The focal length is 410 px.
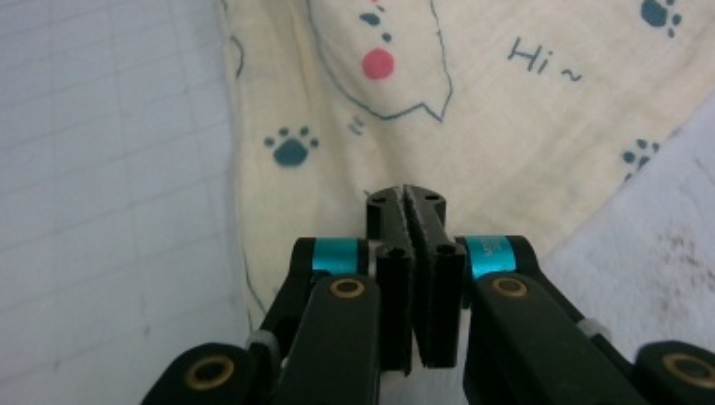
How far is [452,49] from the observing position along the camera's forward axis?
0.450ft

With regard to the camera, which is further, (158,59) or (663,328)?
(158,59)

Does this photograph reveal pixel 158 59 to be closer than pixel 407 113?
No

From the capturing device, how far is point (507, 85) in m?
0.137

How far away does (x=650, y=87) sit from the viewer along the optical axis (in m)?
0.133

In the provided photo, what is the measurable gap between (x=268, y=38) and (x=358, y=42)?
0.113ft

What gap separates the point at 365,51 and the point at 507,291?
0.318 feet

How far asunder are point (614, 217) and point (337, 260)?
0.084 meters

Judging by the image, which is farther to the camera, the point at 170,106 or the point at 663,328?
the point at 170,106

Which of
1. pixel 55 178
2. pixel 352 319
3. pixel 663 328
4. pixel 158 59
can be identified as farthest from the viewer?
pixel 158 59

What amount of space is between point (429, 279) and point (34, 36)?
18.7 cm

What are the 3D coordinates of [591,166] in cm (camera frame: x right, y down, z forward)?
(7.0, -1.1, 12.2)

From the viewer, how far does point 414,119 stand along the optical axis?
0.120 meters

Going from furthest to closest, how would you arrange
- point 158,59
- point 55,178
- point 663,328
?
point 158,59 → point 55,178 → point 663,328

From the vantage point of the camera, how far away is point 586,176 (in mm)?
120

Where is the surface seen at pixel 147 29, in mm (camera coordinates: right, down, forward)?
(-83, -68, 161)

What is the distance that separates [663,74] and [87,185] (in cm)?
19.2

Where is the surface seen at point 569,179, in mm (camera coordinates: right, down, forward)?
(62, -7, 120)

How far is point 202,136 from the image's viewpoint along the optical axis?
0.136m

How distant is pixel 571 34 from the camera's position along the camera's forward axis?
145 millimetres

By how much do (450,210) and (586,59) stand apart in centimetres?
8.4

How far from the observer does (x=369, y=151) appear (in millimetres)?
115

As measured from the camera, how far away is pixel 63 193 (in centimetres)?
12.9
